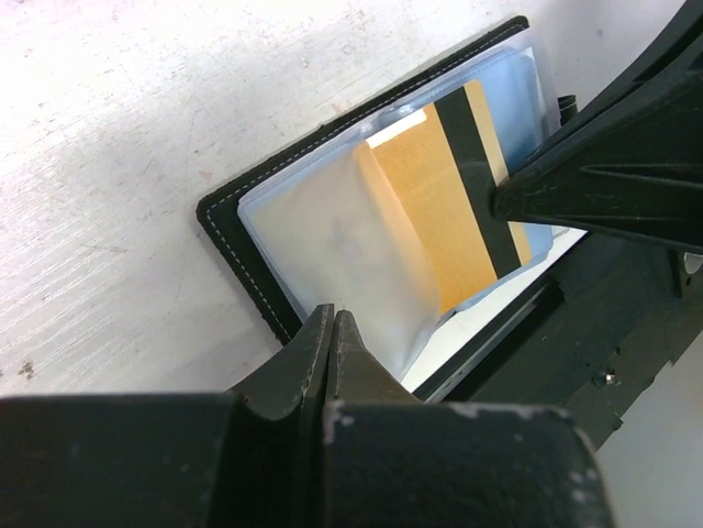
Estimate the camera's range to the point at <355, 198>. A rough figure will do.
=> about 16 centimetres
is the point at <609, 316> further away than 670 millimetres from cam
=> no
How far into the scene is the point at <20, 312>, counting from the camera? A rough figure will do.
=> about 12 centimetres
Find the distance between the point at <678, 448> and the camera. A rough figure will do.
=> about 38 centimetres
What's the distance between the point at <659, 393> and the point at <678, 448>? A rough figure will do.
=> about 9 centimetres
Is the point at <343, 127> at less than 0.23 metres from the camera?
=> yes
